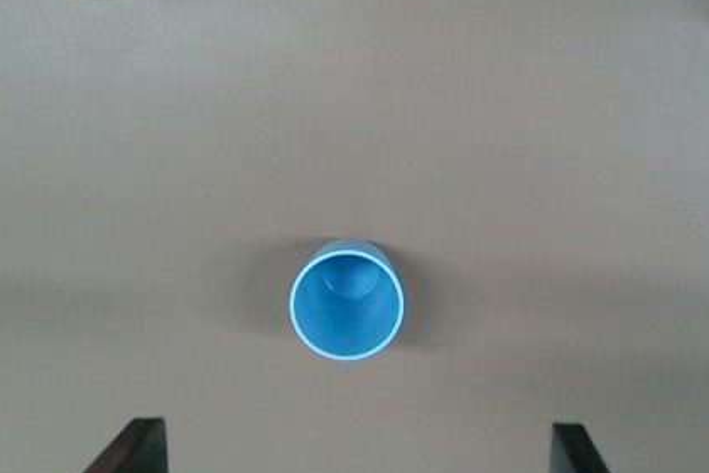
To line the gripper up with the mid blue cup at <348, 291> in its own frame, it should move 1.4 inches left and 2.4 inches down.
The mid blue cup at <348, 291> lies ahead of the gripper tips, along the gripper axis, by 15.0 inches.
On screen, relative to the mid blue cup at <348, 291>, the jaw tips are lower.
